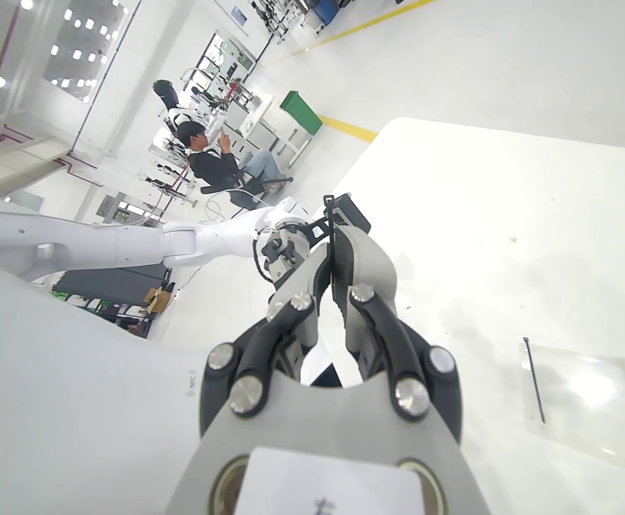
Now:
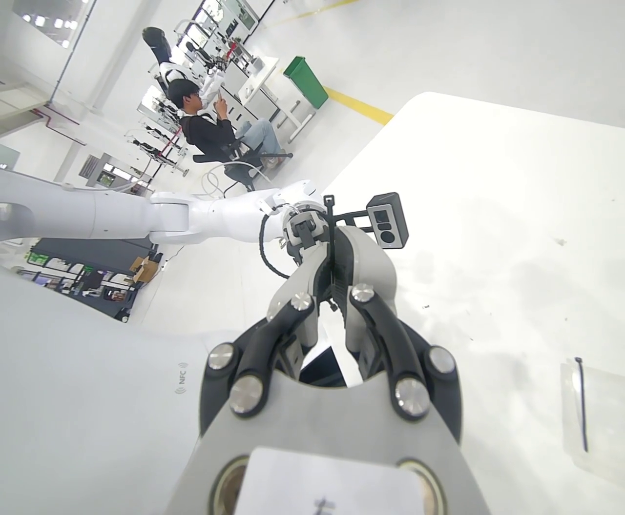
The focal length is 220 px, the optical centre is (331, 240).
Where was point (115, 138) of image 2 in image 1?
[129, 178]
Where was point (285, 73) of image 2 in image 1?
[281, 106]
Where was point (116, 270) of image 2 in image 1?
[131, 302]
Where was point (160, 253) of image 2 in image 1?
[172, 283]
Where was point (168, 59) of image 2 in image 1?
[175, 105]
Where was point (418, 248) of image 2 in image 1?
[396, 253]
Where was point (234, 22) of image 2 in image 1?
[234, 65]
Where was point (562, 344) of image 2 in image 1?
[518, 328]
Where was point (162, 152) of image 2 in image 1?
[172, 186]
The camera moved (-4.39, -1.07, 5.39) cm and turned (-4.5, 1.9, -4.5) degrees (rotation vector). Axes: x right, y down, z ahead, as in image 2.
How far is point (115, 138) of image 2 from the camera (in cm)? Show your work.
In image 1: (129, 178)
Lens distortion: small
With the camera's turn undone = (129, 178) rotated by (4.5, -1.9, 4.5) degrees = (115, 139)
Disparity in y = 139 - 138 = 1 px, too small to triangulate
Depth ≈ 483.5 cm
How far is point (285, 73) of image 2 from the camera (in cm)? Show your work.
In image 1: (281, 106)
Lens distortion: small
With the camera's turn undone = (281, 106) rotated by (4.5, -1.9, 4.5) degrees = (282, 76)
Disparity in x = 282 - 285 = -3 px, too small to triangulate
Depth ≈ 231.9 cm
